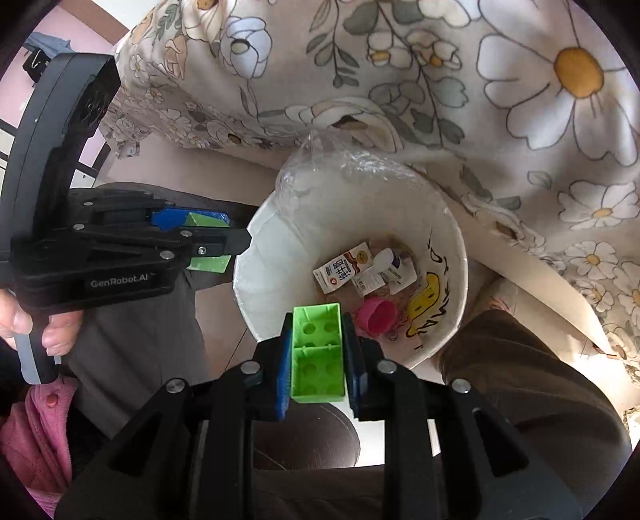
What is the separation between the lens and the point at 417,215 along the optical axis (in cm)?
27.5

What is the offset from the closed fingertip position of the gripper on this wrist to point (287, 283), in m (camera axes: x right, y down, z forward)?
(-0.045, -0.005, 0.234)

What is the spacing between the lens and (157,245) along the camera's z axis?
9.0 centimetres

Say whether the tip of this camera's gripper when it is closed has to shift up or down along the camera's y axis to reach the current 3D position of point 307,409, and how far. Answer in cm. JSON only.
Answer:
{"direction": "down", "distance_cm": 23.3}

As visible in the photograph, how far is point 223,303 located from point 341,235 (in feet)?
1.34

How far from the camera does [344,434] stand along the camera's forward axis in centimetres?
36.8

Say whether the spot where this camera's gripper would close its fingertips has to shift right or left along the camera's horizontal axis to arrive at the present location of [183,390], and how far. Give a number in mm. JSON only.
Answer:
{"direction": "left", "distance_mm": 43}

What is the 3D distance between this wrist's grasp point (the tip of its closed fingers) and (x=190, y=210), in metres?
0.11

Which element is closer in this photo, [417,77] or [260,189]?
[417,77]

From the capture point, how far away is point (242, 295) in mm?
265

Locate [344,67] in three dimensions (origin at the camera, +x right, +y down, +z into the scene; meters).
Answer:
(0.013, -0.090, 0.087)

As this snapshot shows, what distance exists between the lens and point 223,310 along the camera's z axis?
63.8 centimetres

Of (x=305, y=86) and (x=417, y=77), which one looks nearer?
(x=417, y=77)

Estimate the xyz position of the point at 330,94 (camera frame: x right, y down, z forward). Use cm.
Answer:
(0.7, -9.3, 11.3)

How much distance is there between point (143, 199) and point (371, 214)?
0.29 metres

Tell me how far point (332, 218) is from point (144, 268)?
298 mm

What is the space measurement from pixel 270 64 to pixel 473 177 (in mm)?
137

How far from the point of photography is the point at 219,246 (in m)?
0.12

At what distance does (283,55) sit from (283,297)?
295mm

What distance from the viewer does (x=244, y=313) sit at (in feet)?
0.82

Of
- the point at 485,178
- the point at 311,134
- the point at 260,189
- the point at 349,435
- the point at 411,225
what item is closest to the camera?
the point at 485,178

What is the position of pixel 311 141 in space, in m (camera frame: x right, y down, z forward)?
(-0.005, -0.104, 0.193)

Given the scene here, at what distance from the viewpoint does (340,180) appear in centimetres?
26.2

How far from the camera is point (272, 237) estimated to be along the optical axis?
0.30m

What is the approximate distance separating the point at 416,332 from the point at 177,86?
0.39 metres

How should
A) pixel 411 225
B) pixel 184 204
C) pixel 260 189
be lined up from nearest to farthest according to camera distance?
pixel 184 204
pixel 411 225
pixel 260 189

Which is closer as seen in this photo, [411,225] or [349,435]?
[411,225]
